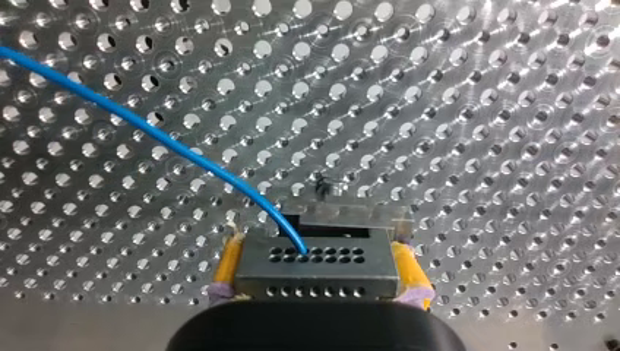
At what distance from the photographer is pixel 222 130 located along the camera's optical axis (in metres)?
0.246

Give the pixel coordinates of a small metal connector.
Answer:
(315, 262)

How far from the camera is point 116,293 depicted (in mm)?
302

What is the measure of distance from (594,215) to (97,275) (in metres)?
0.319

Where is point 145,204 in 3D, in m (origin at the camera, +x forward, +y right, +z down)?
(0.269, -0.102, 0.010)

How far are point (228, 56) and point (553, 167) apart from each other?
19.0 centimetres

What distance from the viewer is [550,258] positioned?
0.921ft

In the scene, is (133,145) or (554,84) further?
(133,145)

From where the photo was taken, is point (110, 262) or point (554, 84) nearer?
point (554, 84)

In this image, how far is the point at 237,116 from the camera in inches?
9.55

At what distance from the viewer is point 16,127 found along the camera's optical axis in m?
0.249

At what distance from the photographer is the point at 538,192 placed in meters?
0.259

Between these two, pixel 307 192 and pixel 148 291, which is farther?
pixel 148 291

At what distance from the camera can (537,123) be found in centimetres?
24.0

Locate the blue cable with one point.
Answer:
(184,152)

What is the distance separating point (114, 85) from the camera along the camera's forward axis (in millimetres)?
239

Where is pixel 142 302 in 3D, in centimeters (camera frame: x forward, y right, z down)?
(30.5, -11.7, 7.9)

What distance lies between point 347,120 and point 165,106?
9.9 cm

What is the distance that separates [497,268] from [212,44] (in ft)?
0.724
